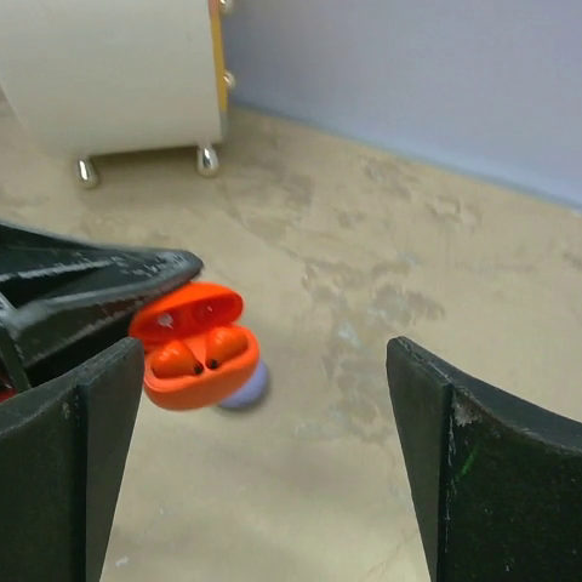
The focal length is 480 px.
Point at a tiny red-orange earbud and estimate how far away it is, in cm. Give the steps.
Location: (227, 342)
Edges: (206, 348), (246, 348)
Size in the image = 246 - 206 = 40 px
Physical size ≈ 1.6 cm
Distance from the camera = focal length * physical size / size in the image = 480 * 1.6 / 40 = 19.2 cm
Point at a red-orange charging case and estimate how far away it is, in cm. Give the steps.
Location: (183, 315)
Edges: (175, 291), (214, 404)
Size in the image = sqrt((214 - 175)^2 + (404 - 291)^2) = 120 px
Physical size ≈ 4.9 cm
Distance from the camera = focal length * physical size / size in the image = 480 * 4.9 / 120 = 19.6 cm
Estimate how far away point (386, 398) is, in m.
0.364
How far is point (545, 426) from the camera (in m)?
0.079
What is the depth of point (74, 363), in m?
0.171
